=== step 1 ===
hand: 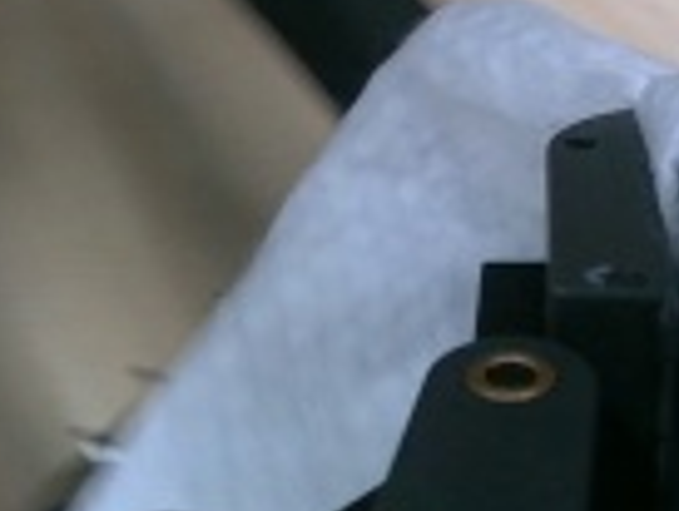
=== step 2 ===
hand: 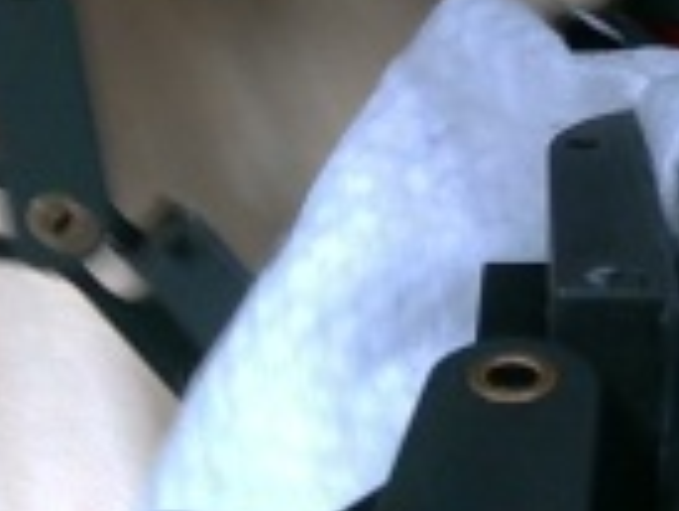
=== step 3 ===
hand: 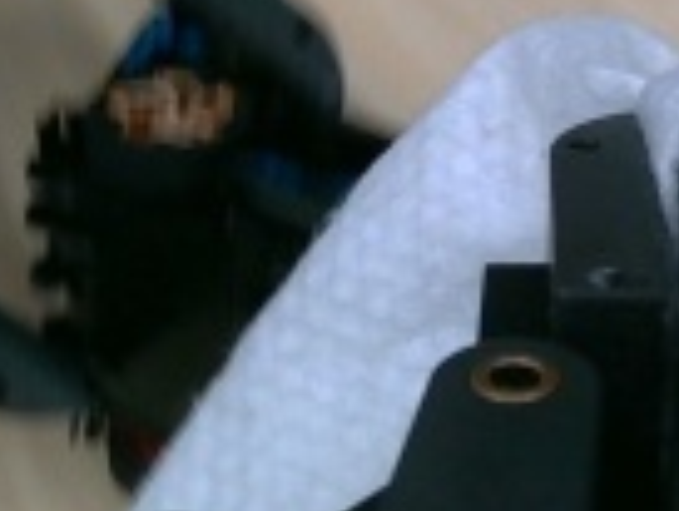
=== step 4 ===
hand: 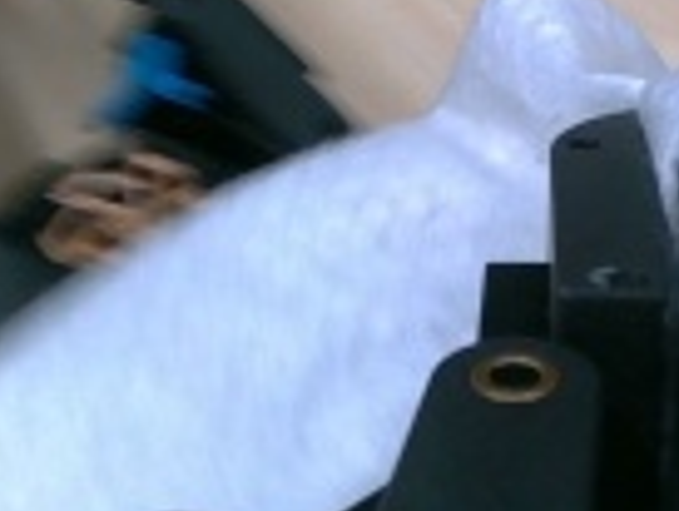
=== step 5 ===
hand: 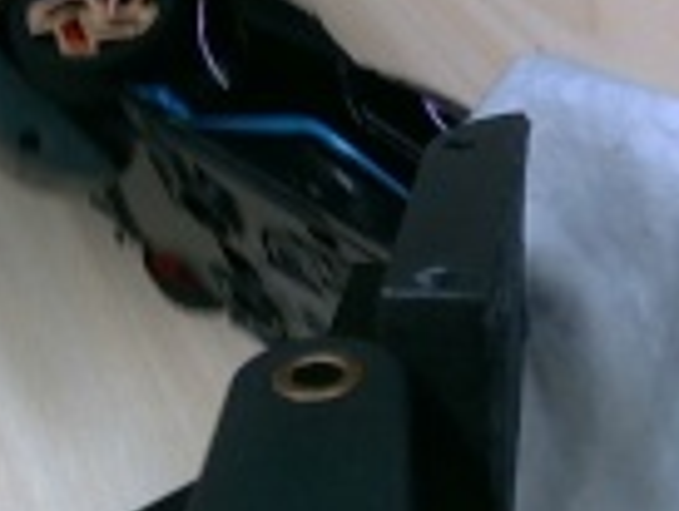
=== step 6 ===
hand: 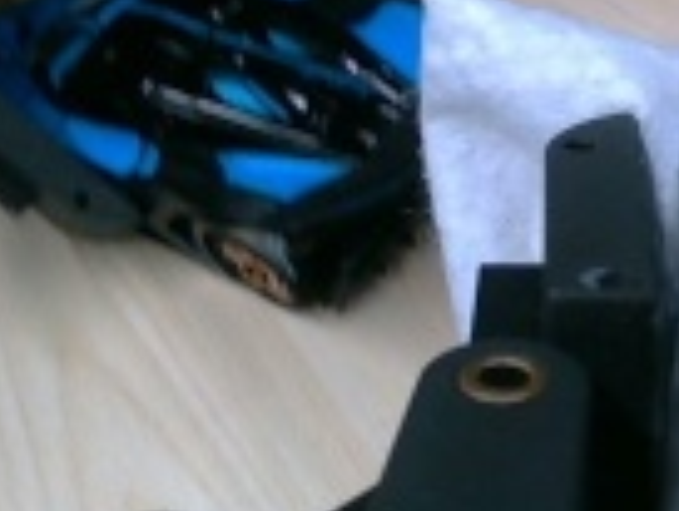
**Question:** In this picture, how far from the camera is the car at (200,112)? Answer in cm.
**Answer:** ~22.5 cm.

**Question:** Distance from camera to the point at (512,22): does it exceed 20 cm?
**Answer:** Nope.

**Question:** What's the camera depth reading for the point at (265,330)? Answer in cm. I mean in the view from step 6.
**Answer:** ~21.7 cm.

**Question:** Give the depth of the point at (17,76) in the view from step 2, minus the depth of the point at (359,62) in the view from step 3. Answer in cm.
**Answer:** -13.7 cm.

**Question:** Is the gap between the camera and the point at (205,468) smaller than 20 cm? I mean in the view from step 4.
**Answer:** Yep.

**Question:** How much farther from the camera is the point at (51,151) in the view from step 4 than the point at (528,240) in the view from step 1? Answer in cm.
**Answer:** 12.9 cm.

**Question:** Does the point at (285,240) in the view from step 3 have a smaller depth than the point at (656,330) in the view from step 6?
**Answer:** Nope.

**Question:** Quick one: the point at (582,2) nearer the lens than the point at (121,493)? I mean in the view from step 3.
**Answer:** Nope.

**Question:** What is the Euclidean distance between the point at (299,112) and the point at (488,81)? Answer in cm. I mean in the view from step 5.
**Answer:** ~8.5 cm.

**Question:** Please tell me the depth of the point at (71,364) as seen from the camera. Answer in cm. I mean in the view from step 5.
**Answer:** ~19.3 cm.

